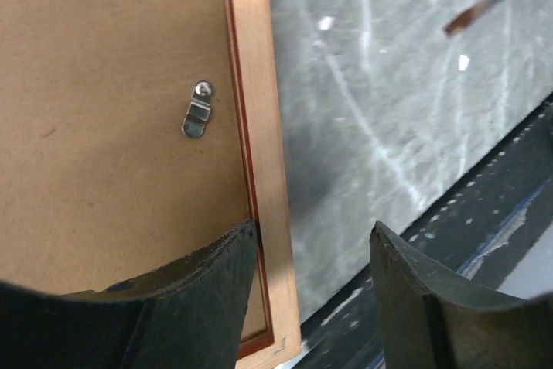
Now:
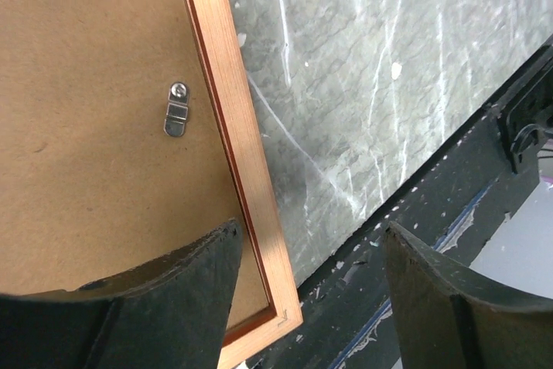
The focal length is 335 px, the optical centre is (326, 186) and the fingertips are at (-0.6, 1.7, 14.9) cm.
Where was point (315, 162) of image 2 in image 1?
[384, 149]
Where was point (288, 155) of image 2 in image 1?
[361, 139]
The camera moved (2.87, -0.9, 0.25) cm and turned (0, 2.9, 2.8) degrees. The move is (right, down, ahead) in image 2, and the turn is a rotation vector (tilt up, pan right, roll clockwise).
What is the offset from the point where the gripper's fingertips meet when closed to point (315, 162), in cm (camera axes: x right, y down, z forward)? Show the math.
In image 1: (384, 149)
Lens distortion: small
Corrected for the turn = (384, 149) rotated by (0, -2.9, -2.8) degrees = (365, 147)
Disparity in x = 365 - 315 = 50 px
Pixels from centre = 365 - 326 = 39 px
Depth = (focal length * move right - pixels from centre * move ahead) / disparity = (335 * 2.87 - 39 * 0.25) / 50 = (961.45 - 9.75) / 50 = 951.7 / 50 = 19.0 cm
Right of the camera = (x - centre x) * depth / focal length = (315 - 326) * 19.0 / 335 = -0.6 cm
Down from the camera = (y - centre y) * depth / focal length = (162 - 186) * 19.0 / 335 = -1.4 cm
Offset = (right, down, depth) - fingertips = (-0.6, -1.4, 19.0) - (-0.6, 1.7, 14.9) = (0.0, -3.1, 4.1) cm
Would the fingertips close on that exact spot? no
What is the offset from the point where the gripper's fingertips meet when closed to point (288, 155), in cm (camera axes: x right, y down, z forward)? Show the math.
In image 1: (361, 139)
Lens distortion: small
Corrected for the turn = (361, 139) rotated by (0, -2.9, -2.8) degrees = (342, 138)
Disparity in x = 342 - 288 = 54 px
Pixels from centre = 342 - 326 = 16 px
Depth = (focal length * move right - pixels from centre * move ahead) / disparity = (335 * 2.87 - 16 * 0.25) / 54 = (961.45 - 4) / 54 = 957.45 / 54 = 17.7 cm
Right of the camera = (x - centre x) * depth / focal length = (288 - 326) * 17.7 / 335 = -2.0 cm
Down from the camera = (y - centre y) * depth / focal length = (155 - 186) * 17.7 / 335 = -1.6 cm
Offset = (right, down, depth) - fingertips = (-2.0, -1.6, 17.7) - (-0.6, 1.7, 14.9) = (-1.4, -3.3, 2.8) cm
Would the fingertips close on that exact spot? no
